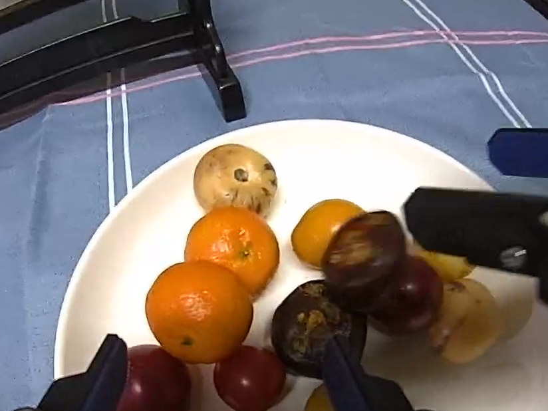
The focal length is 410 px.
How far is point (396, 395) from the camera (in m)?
0.084
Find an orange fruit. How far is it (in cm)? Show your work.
Pixel: (199, 307)
Edge pixels: (170, 266), (227, 355)
Apparent size = √((227 − 170)² + (355 − 266)²) = 106 px
Physical size ≈ 4.2 cm
Distance from the camera = focal length × physical size / apparent size = 410 × 4.2 / 106 = 16.2 cm
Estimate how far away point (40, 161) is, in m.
0.283
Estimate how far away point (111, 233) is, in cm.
20.9
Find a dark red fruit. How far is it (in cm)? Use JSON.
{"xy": [155, 400], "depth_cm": 15.3}
